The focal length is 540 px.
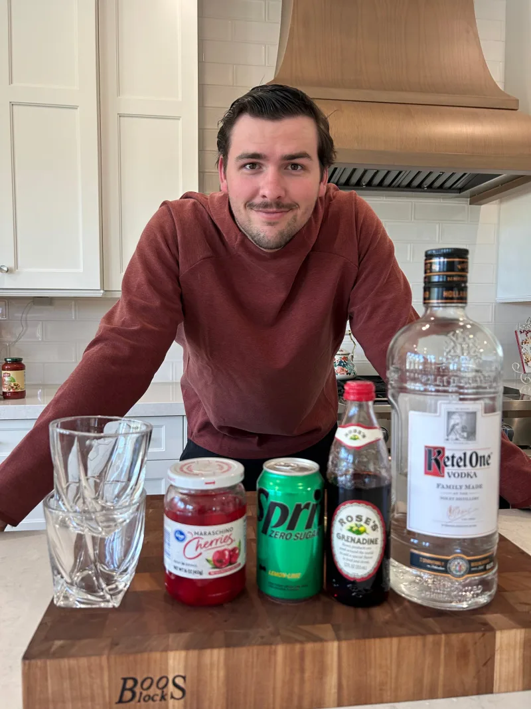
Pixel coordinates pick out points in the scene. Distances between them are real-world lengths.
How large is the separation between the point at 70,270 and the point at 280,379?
1227mm

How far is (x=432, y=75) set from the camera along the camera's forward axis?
2.01 m

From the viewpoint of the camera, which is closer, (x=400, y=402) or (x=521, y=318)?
(x=400, y=402)

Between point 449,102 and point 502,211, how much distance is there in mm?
783

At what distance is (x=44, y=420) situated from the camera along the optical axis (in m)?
0.75

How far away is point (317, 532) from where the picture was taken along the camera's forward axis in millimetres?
527

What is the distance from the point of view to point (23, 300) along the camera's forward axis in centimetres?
231

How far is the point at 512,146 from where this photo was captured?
1879 millimetres

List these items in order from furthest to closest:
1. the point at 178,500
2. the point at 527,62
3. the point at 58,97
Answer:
the point at 527,62 → the point at 58,97 → the point at 178,500

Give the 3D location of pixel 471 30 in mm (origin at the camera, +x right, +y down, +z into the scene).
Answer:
(794, -1245, 2068)

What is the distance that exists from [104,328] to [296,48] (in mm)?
1524

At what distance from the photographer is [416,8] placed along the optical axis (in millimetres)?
2021

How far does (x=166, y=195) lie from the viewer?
2062mm

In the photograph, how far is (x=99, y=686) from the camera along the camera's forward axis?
0.46m

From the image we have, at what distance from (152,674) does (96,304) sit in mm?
2055

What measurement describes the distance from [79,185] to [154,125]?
1.19 feet

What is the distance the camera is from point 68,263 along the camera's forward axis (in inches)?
79.8

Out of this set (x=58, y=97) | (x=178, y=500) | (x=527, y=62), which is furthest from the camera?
(x=527, y=62)

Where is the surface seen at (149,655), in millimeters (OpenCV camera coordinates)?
(-99, 257, 460)

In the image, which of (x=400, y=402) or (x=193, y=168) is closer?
(x=400, y=402)

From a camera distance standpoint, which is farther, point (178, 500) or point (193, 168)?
point (193, 168)

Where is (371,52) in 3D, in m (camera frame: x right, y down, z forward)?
(0.39, -1.11, 1.98)

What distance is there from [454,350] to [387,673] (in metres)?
0.32
